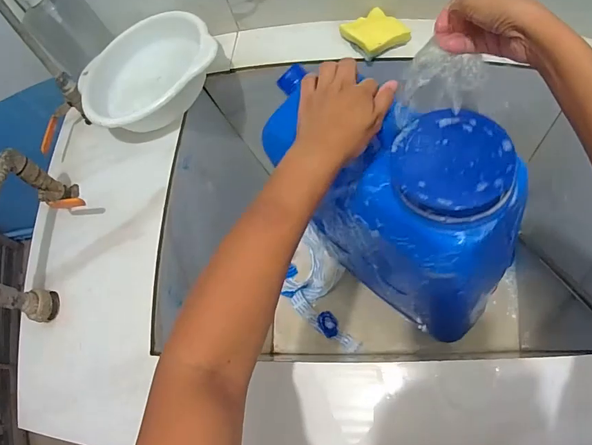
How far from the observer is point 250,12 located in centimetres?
59.3

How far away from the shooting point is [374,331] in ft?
2.743

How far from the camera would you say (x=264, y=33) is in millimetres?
630

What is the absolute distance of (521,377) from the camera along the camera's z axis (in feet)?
1.266

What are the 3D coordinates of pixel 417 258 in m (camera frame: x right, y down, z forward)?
(0.122, 0.035, 0.416)

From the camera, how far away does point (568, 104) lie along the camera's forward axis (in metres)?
0.256

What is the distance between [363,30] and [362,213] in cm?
28.3

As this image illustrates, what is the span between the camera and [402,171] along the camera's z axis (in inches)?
15.32

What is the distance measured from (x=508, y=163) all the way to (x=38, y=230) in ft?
2.179

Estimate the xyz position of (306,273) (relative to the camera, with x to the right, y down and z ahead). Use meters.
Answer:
(0.021, 0.106, 0.892)

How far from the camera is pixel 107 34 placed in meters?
0.597

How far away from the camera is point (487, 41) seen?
0.325m

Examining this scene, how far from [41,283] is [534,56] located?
67.7cm

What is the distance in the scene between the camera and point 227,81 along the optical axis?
0.638m

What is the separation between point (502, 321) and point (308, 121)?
24.69 inches

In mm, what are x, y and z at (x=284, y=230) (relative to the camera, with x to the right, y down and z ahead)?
(-9, 6, 332)
